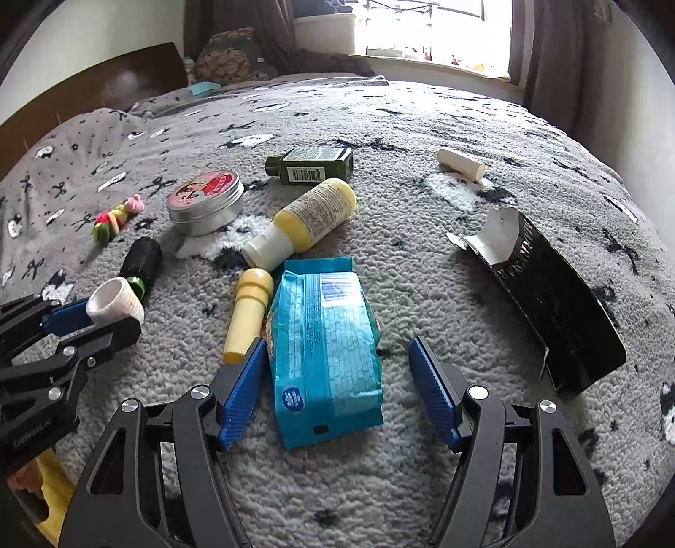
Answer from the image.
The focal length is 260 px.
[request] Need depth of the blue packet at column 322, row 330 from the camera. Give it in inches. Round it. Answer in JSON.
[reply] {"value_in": 4}
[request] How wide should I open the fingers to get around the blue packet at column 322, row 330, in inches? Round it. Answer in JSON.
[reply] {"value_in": 2}
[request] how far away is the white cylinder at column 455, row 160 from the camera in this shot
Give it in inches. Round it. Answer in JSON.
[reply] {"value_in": 9}
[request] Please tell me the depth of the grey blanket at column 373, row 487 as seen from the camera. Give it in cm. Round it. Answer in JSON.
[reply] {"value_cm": 7}
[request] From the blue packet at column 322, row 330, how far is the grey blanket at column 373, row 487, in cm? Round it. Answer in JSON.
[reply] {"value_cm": 7}
